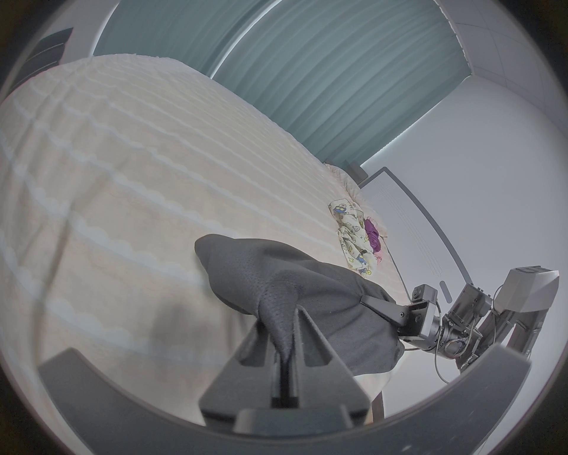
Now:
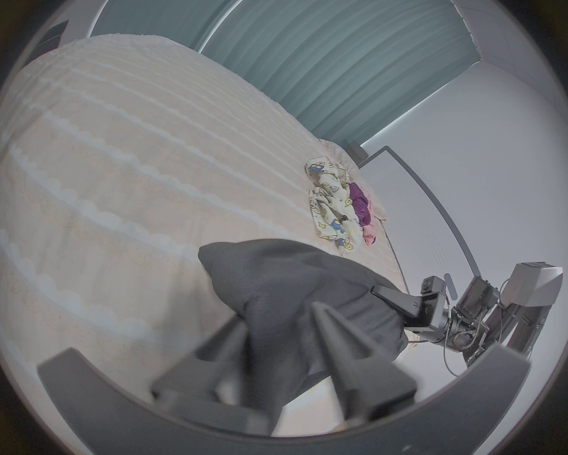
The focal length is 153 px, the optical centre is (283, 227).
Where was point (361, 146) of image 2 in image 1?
[361, 166]
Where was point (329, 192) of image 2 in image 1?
[351, 230]
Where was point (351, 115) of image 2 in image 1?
[352, 138]
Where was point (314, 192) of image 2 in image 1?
[341, 231]
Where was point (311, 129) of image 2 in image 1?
[317, 153]
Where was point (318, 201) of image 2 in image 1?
[344, 239]
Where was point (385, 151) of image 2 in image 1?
[384, 172]
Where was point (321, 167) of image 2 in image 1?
[344, 209]
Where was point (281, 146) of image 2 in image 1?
[311, 191]
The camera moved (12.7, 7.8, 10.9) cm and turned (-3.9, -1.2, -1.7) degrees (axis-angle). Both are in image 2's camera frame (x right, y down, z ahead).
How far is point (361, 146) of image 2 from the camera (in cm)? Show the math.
In image 1: (361, 166)
Lens distortion: too large to triangulate
Depth by eye ≈ 145.2 cm
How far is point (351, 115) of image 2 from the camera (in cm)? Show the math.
In image 1: (352, 138)
Lens distortion: too large to triangulate
Depth by eye ≈ 122.3 cm
